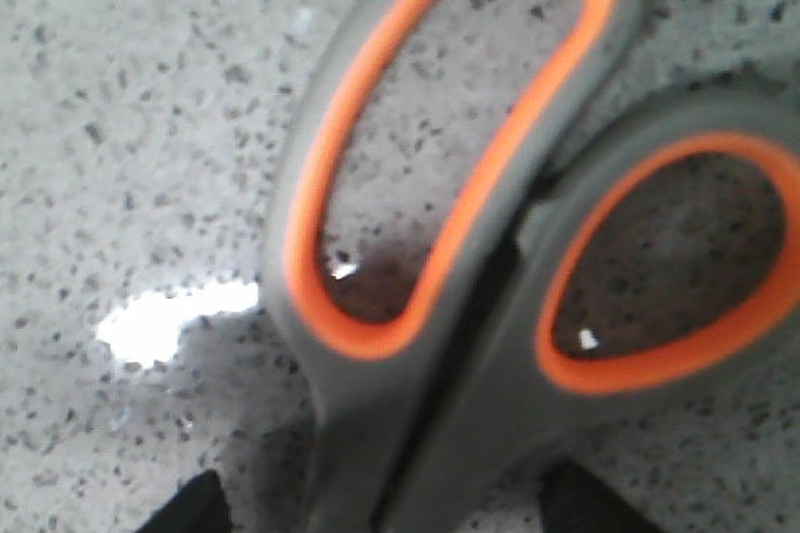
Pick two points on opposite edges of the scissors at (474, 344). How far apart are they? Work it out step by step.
Actual size: about 6.9 cm
Edge pixels: (290, 344), (780, 344)
Size in the image = 780 - 290 = 490 px
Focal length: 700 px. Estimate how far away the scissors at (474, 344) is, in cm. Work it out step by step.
Depth = focal length * actual size / size in the image = 700 * 6.9 / 490 = 9.9 cm
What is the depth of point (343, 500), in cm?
11.2
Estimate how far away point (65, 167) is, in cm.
10.6
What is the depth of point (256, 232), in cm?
10.7
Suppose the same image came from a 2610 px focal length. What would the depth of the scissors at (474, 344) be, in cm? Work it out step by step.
Depth = focal length * actual size / size in the image = 2610 * 6.9 / 490 = 36.8 cm
